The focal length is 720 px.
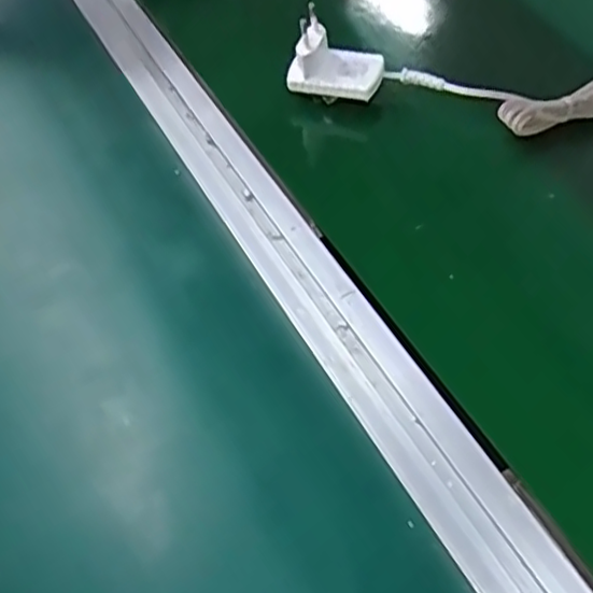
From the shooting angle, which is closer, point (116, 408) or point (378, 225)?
point (116, 408)

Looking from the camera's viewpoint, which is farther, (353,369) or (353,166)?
(353,166)

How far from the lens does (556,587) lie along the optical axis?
0.927 ft

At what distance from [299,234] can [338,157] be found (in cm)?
12.7

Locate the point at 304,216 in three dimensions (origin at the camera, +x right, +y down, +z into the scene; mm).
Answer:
(5, -47, 433)

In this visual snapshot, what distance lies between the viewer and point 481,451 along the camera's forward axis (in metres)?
0.319

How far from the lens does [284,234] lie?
16.59 inches

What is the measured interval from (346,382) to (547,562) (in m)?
0.122

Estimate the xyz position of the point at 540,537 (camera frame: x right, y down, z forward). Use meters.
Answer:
(0.104, 0.103, 0.296)

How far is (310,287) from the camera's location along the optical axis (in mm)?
393

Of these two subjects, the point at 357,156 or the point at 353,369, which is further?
the point at 357,156

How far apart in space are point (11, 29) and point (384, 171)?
0.330 metres

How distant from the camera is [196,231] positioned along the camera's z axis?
414 mm

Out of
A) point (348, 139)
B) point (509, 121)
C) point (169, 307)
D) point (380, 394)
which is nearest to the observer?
point (380, 394)

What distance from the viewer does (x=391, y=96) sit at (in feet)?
1.616

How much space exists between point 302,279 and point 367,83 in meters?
0.161

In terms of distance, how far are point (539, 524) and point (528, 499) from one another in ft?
0.038

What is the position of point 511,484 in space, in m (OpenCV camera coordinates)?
(0.096, 0.084, 0.312)

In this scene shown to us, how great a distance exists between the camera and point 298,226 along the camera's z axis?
1.382 ft

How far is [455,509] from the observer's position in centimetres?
30.3

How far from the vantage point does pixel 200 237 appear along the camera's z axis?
41.0 cm

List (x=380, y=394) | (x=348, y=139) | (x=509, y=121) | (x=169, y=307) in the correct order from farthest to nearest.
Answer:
(x=348, y=139) → (x=509, y=121) → (x=169, y=307) → (x=380, y=394)

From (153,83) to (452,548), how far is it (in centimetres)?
37.1
